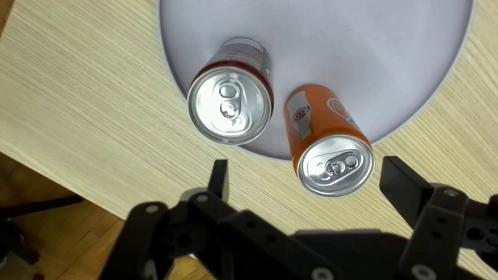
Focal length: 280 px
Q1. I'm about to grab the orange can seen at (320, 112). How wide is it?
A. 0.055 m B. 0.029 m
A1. A.

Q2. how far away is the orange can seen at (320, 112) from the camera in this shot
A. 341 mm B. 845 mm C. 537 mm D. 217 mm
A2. D.

